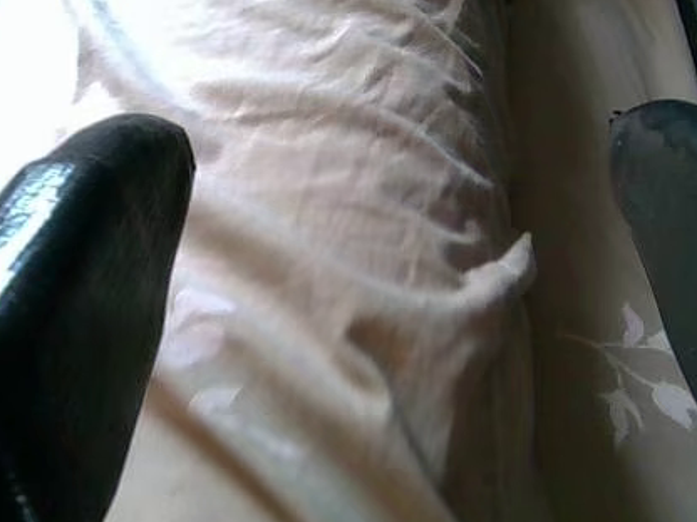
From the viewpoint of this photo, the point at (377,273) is 22.3 cm away.
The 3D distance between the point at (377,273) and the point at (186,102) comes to 12.8 cm.
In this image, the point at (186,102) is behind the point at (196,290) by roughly 6.7 cm.
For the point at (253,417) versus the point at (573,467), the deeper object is the point at (573,467).
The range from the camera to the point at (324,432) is 18.7 cm.
